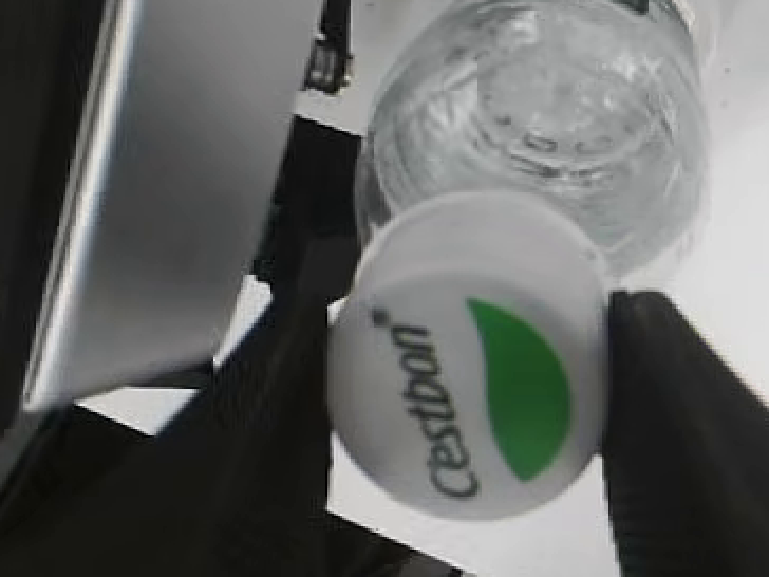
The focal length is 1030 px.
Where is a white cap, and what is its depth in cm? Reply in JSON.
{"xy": [467, 389], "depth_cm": 10.6}
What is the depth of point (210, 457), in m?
0.084
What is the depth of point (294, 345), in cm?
10.2
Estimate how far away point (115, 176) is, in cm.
10.6
